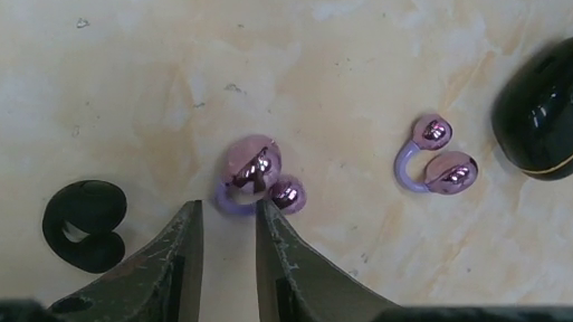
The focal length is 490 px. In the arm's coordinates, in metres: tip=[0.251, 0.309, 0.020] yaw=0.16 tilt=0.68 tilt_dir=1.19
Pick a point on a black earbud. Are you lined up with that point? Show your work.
Black earbud: at (86, 225)
Where the gripper would land if lowered vertically: (221, 209)
Error right in the picture ~ -0.042 m
Error up in the picture ~ 0.006 m (as if seen from straight overhead; perspective puts the point's pixel below the landing spot)
Picture right, in the arm's axes = (cos(yaw), sin(yaw)) = (cos(0.16), sin(0.16)) = (0.987, 0.159)
Picture up, in the arm's axes = (-sin(yaw), cos(yaw)) = (-0.159, 0.987)
Move = error right * picture right + error up * picture up = -0.042 * (0.987, 0.159) + 0.006 * (-0.159, 0.987) = (-0.042, -0.001) m
Goal = tip + move = (0.251, 0.309) + (-0.042, -0.001) = (0.209, 0.308) m
Distance to move = sqrt((-0.042)**2 + (-0.001)**2) = 0.042 m
Lined up (within 0.02 m)? 0.042 >= 0.02, so no
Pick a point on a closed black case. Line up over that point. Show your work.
Closed black case: at (561, 107)
Where the gripper would land if lowered vertically: (221, 209)
Error right in the picture ~ 0.121 m
Error up in the picture ~ 0.029 m
Picture right, in the arm's axes = (cos(yaw), sin(yaw)) = (cos(0.16), sin(0.16)) = (0.987, 0.159)
Picture up, in the arm's axes = (-sin(yaw), cos(yaw)) = (-0.159, 0.987)
Move = error right * picture right + error up * picture up = 0.121 * (0.987, 0.159) + 0.029 * (-0.159, 0.987) = (0.115, 0.048) m
Goal = tip + move = (0.251, 0.309) + (0.115, 0.048) = (0.366, 0.357) m
Distance to move = sqrt(0.115**2 + 0.048**2) = 0.125 m
Lined up before the move (within 0.02 m)? 0.125 >= 0.02, so no
